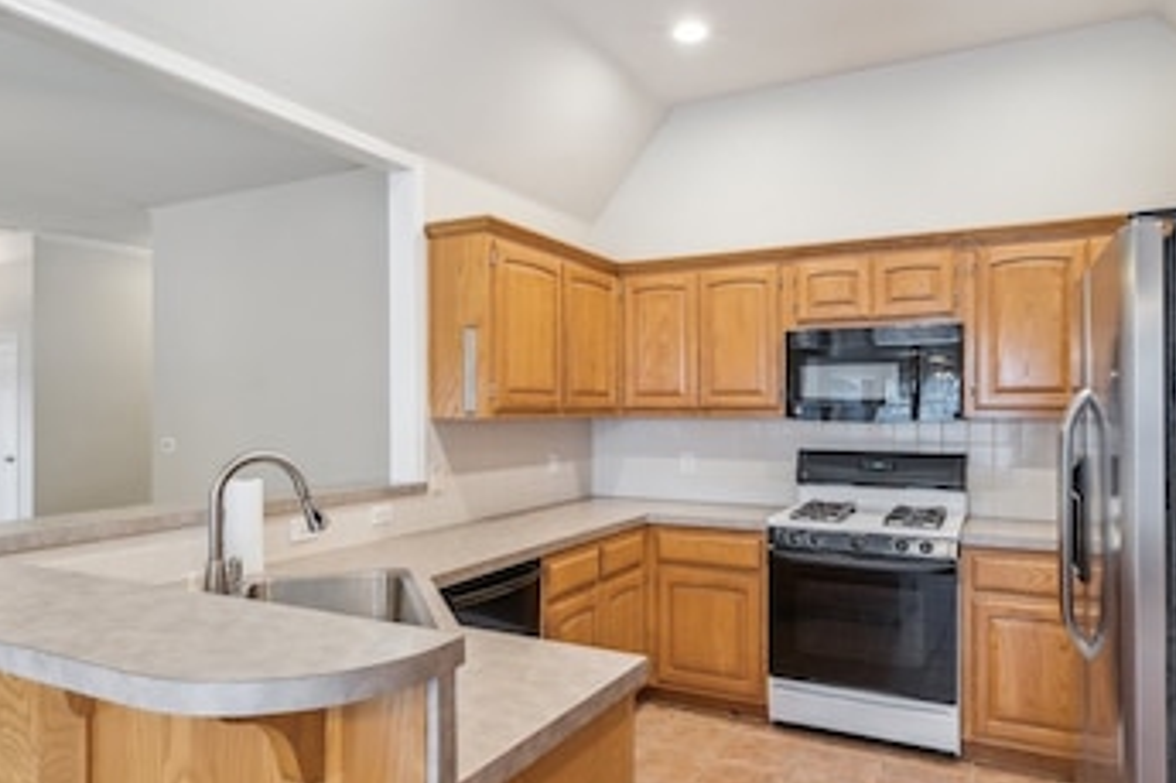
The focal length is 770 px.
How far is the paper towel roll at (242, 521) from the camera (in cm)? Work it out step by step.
Endpoints: (247, 477), (247, 578)
Actual size ≈ 24.6 cm
Apparent size = 578 − 477 = 101 px
Distance from the camera = focal length × actual size / apparent size = 770 × 24.6 / 101 = 187.5 cm
